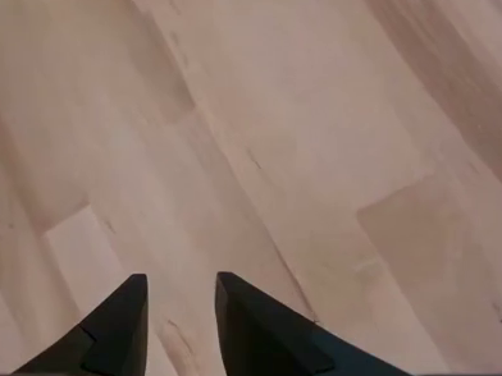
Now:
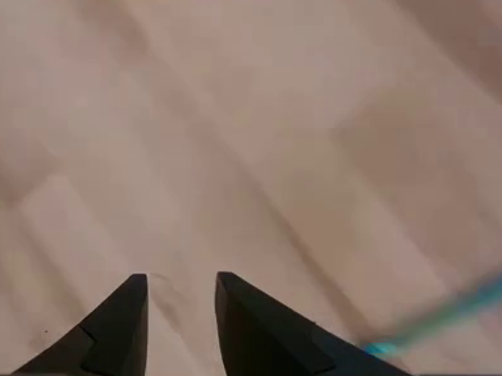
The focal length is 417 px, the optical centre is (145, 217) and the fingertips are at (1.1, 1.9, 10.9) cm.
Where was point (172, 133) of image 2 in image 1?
[201, 186]
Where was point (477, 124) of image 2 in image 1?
[496, 222]
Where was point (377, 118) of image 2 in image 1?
[400, 205]
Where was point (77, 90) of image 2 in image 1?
[119, 133]
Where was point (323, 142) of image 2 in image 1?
[345, 219]
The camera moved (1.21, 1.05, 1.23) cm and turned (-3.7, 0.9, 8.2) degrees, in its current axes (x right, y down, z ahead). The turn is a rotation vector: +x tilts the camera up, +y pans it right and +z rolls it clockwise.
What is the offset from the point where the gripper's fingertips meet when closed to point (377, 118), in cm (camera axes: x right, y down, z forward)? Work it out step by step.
Match in image 1: (400, 205)
Lens distortion: small
With the camera's turn undone = (400, 205) rotated by (3.7, -0.9, -8.2) degrees = (387, 143)
Parallax in y = 143 - 118 = 25 px
Pixels from centre = 143 - 217 = -74 px
Depth = (focal length × move down - pixels from centre × move ahead) / parallax = (417 × 1.05 - (-74) × 1.23) / 25 = (437.85 - (-91.02)) / 25 = 528.87 / 25 = 21.2 cm
Right of the camera = (x - centre x) × depth / focal length = (377 - 145) × 21.2 / 417 = 11.8 cm
Down from the camera = (y - centre y) × depth / focal length = (118 - 217) × 21.2 / 417 = -5.0 cm
From the fingertips = (right, down, depth) - fingertips = (11.8, -5.0, 21.2) - (1.1, 1.9, 10.9) = (10.7, -6.9, 10.3) cm
Would the fingertips close on that exact spot? no
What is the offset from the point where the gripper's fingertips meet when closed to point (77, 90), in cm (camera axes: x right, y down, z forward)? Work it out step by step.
Match in image 1: (119, 133)
Lens distortion: small
With the camera's turn undone = (119, 133) rotated by (3.7, -0.9, -8.2) degrees = (98, 110)
Parallax in x = 98 - 77 = 21 px
Pixels from centre = 98 - 145 = -47 px
Depth = (focal length × move right - pixels from centre × move ahead) / parallax = (417 × 1.21 - (-47) × 1.23) / 21 = (504.57 - (-57.81)) / 21 = 562.38 / 21 = 26.8 cm
Right of the camera = (x - centre x) × depth / focal length = (77 - 145) × 26.8 / 417 = -4.4 cm
Down from the camera = (y - centre y) × depth / focal length = (90 - 217) × 26.8 / 417 = -8.2 cm
From the fingertips = (right, down, depth) - fingertips = (-4.4, -8.2, 26.8) - (1.1, 1.9, 10.9) = (-5.5, -10.1, 15.9) cm
Would the fingertips close on that exact spot? no
